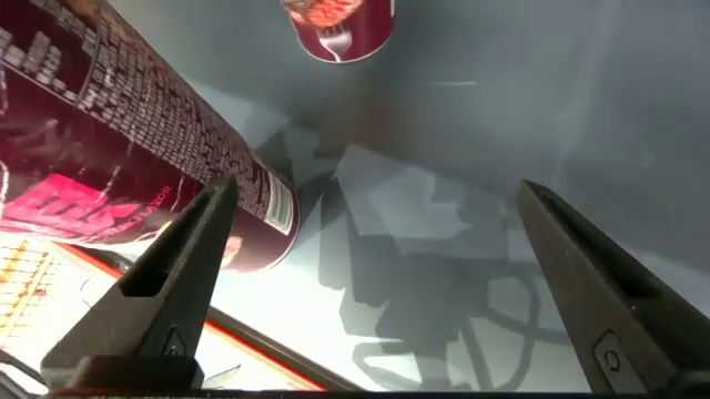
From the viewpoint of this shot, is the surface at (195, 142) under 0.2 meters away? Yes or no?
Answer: Yes
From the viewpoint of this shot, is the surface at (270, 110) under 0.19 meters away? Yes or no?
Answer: No
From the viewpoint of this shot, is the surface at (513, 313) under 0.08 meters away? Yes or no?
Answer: No
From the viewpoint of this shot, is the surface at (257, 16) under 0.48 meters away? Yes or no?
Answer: Yes
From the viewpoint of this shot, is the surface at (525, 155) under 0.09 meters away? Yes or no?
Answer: No
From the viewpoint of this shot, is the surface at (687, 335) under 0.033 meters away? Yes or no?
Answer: No
